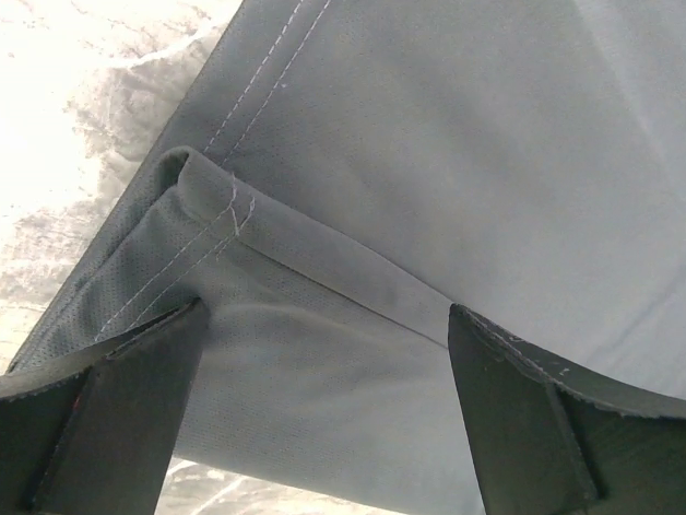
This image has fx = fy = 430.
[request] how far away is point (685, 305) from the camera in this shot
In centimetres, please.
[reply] 24.1
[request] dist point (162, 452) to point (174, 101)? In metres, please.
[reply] 0.099
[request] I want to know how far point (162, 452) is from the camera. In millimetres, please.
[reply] 117
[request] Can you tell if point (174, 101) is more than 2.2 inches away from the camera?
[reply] yes
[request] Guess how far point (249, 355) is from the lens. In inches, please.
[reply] 6.2
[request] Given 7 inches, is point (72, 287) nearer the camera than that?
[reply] yes
